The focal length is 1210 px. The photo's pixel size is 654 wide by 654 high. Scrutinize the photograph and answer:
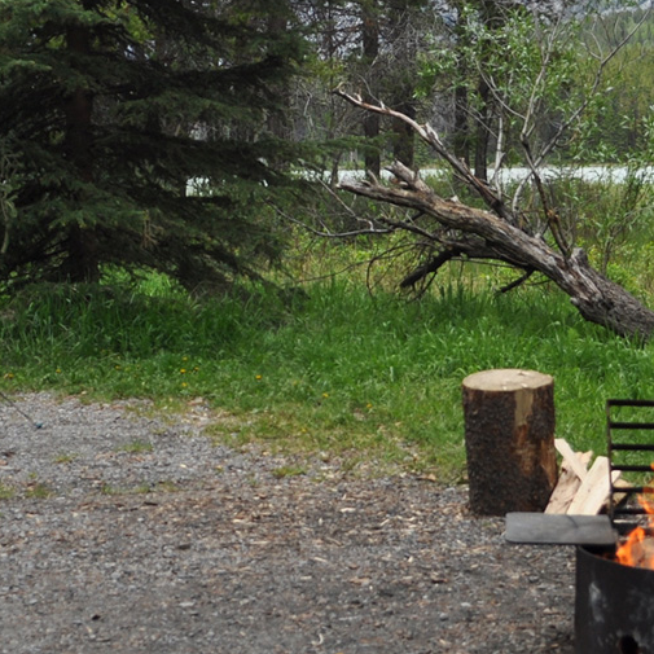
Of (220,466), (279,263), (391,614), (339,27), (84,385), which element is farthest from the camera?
(339,27)

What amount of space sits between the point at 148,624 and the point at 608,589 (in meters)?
1.69

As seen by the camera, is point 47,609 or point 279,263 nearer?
point 47,609

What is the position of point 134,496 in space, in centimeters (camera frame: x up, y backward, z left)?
(-84, -611, 96)

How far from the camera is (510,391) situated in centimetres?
552

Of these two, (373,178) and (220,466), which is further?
(373,178)

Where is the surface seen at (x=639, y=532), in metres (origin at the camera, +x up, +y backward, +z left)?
(-0.65, -3.81, -0.99)

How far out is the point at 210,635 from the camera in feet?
13.9

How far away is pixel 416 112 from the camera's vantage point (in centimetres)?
2094

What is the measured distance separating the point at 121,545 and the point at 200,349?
4027 millimetres

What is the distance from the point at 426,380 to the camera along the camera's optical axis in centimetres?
796

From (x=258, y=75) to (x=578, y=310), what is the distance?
3205mm

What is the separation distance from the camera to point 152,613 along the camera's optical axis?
4.49m

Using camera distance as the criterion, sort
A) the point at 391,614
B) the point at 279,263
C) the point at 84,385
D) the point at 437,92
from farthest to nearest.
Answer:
the point at 437,92, the point at 279,263, the point at 84,385, the point at 391,614

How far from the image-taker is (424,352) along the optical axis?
8.56 metres

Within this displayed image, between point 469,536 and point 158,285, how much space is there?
8.64 m

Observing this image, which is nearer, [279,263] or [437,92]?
[279,263]

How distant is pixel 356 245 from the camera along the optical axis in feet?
36.6

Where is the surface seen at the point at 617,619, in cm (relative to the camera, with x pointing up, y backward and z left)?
(-86, -358, -86)

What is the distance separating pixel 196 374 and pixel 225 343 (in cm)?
80

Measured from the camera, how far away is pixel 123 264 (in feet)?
32.5

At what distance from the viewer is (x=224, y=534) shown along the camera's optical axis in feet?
17.9

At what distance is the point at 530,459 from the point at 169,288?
27.0ft
